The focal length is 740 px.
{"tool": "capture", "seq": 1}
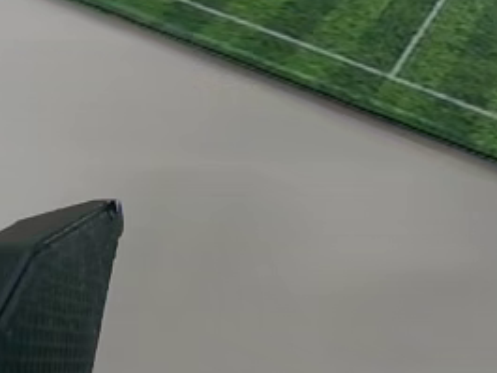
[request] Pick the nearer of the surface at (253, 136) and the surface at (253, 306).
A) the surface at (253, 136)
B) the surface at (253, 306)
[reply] B
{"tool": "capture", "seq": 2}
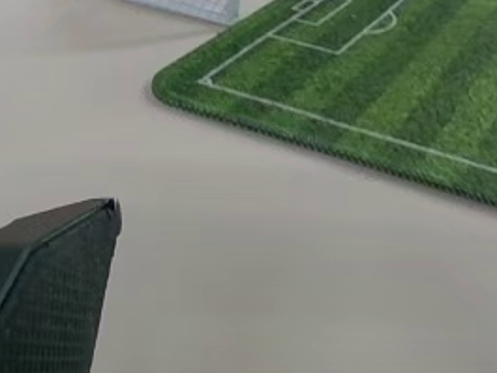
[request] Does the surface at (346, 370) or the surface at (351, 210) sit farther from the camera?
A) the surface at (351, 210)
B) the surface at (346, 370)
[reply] A
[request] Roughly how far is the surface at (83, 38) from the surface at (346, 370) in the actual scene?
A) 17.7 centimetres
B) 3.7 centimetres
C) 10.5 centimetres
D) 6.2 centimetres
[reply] A
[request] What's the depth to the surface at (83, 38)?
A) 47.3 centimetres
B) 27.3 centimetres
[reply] B
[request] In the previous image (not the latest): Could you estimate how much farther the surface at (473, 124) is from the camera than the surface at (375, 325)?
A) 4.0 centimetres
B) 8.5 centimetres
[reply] A
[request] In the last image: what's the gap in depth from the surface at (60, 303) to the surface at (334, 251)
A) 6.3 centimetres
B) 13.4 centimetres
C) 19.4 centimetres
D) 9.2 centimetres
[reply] D
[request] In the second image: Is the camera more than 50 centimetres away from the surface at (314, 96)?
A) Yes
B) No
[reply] B
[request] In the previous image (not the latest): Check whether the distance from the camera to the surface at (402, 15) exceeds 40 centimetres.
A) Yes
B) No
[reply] B
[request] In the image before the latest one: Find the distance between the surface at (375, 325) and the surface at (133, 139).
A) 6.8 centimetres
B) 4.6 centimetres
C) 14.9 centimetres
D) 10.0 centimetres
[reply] A
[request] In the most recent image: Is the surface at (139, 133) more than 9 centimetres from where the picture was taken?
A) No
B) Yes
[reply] B
